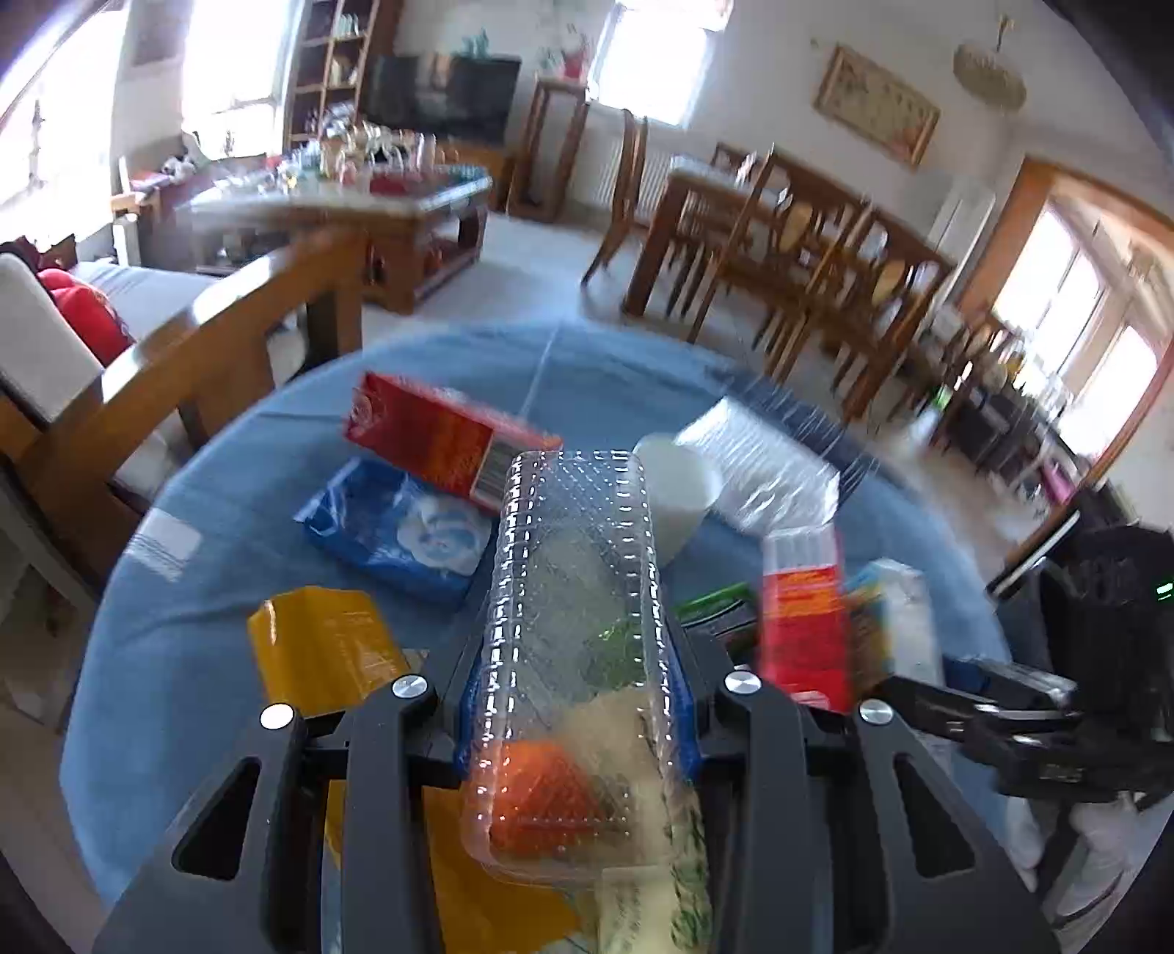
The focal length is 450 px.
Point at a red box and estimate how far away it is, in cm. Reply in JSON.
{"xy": [439, 439], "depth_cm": 18.7}
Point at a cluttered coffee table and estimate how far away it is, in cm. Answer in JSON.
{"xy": [344, 197], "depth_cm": 131.1}
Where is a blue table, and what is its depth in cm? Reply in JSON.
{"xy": [219, 557], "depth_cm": 14.7}
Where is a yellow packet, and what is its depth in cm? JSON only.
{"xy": [322, 646], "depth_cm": 11.0}
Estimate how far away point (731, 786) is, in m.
0.061
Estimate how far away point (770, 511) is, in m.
0.238
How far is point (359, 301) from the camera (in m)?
0.925
